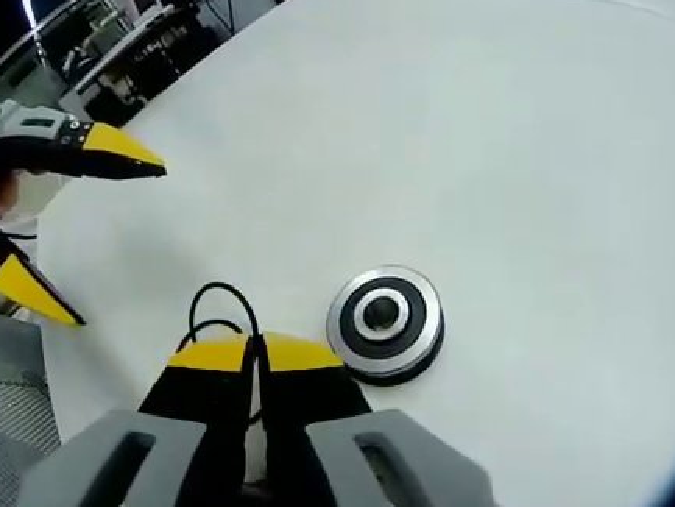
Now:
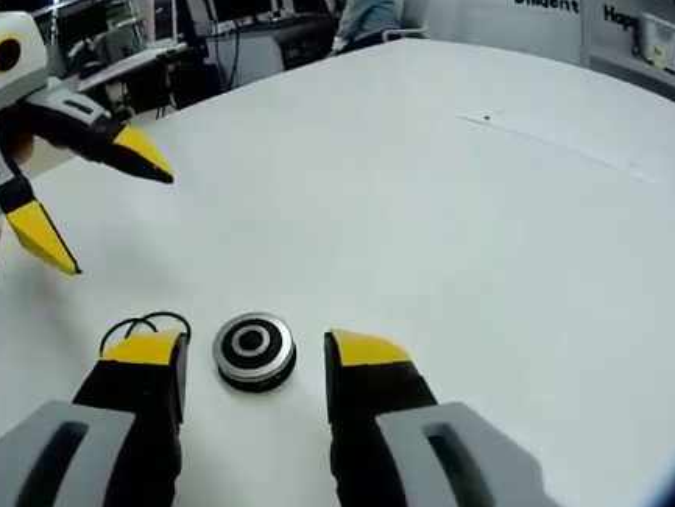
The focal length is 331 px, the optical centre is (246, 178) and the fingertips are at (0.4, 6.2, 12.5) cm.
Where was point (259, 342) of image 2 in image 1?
[394, 315]
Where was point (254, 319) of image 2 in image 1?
[378, 277]
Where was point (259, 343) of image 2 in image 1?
[394, 317]
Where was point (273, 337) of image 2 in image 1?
[413, 306]
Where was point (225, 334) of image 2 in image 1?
[340, 310]
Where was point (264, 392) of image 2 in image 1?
[404, 383]
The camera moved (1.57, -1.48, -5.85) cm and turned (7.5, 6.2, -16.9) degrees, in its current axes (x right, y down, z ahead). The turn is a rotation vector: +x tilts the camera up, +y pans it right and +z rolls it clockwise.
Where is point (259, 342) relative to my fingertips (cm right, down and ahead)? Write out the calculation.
Match in image 1: (394, 315)
Lens distortion: too large to triangulate
Depth by eye ≈ 15.1 cm
Right of the camera ≈ 0.6 cm
Down from the camera ≈ 8.2 cm
From the fingertips = (right, down, depth) − fingertips = (0.6, 8.2, 15.1) − (0.4, 6.2, 12.5) = (0.2, 2.0, 2.6) cm
Between the fingers? no
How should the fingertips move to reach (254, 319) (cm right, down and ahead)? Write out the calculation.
Match in image 1: (378, 277)
Lens distortion: too large to triangulate
Depth by eye ≈ 16.4 cm
Right of the camera ≈ 0.4 cm
Down from the camera ≈ 7.4 cm
From the fingertips = (right, down, depth) − fingertips = (0.4, 7.4, 16.4) − (0.4, 6.2, 12.5) = (0.0, 1.2, 3.9) cm
Between the fingers? no
